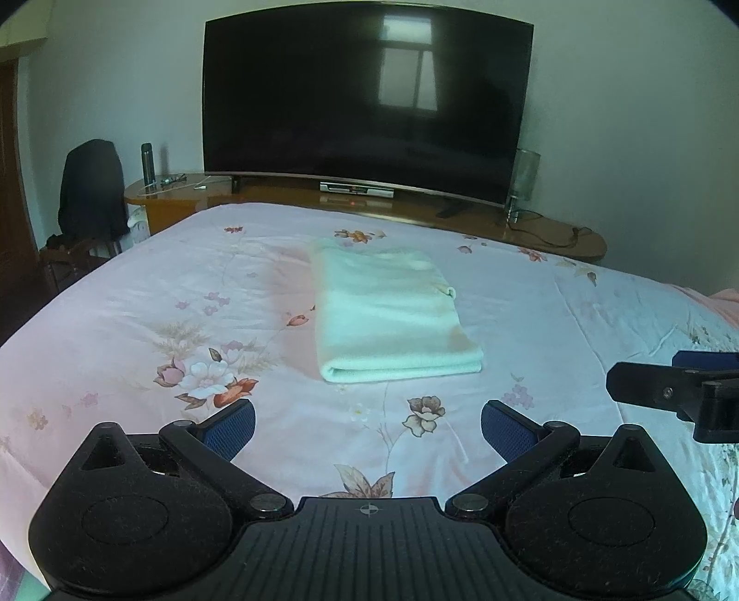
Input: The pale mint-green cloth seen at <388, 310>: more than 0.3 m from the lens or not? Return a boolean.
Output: True
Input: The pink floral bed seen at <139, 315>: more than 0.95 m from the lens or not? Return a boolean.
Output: False
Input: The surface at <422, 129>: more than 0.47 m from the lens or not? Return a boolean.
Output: True
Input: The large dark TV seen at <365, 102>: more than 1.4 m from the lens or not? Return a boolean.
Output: False
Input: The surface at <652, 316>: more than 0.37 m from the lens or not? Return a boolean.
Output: True
